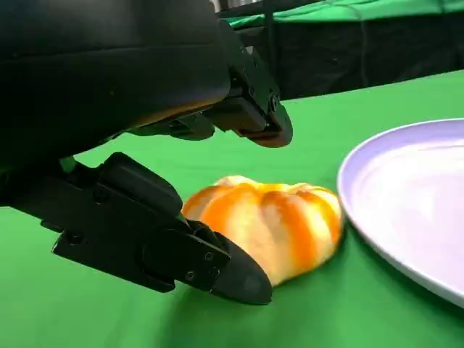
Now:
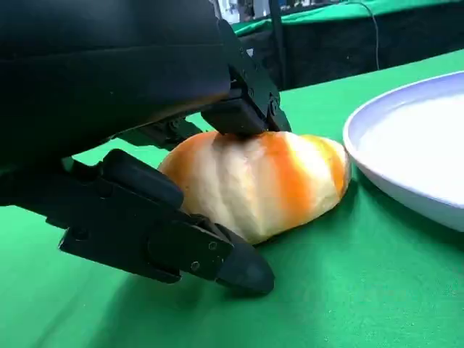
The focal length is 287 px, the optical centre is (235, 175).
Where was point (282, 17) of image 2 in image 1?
[274, 14]
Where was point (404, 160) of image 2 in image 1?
[388, 209]
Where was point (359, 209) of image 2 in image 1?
[351, 257]
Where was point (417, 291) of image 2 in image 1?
[394, 339]
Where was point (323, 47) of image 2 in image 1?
[313, 47]
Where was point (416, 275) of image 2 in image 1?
[394, 324]
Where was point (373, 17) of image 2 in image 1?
[362, 21]
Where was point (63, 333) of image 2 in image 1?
out of view
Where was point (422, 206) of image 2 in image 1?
[401, 270]
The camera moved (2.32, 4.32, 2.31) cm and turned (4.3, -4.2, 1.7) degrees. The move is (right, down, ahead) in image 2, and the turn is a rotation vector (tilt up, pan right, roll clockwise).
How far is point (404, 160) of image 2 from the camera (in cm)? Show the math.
Same point in image 1: (388, 209)
Lens distortion: small
With the camera's turn undone = (388, 209) rotated by (-4.3, 4.2, -1.7) degrees = (420, 228)
Disparity in y = 228 − 160 = 68 px
Pixels from centre = 228 − 175 = 53 px
Depth = (focal length × move down − pixels from centre × move ahead) ÷ disparity = (287 × 4.32 − 53 × 2.31) ÷ 68 = (1239.84 − 122.43) ÷ 68 = 1117.41 ÷ 68 = 16.4 cm
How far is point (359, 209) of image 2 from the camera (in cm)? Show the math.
Same point in image 1: (351, 257)
Lens distortion: small
With the camera's turn undone = (351, 257) rotated by (-4.3, 4.2, -1.7) degrees = (382, 280)
Disparity in y = 280 − 209 = 71 px
Pixels from centre = 280 − 175 = 105 px
Depth = (focal length × move down − pixels from centre × move ahead) ÷ disparity = (287 × 4.32 − 105 × 2.31) ÷ 71 = (1239.84 − 242.55) ÷ 71 = 997.29 ÷ 71 = 14.0 cm
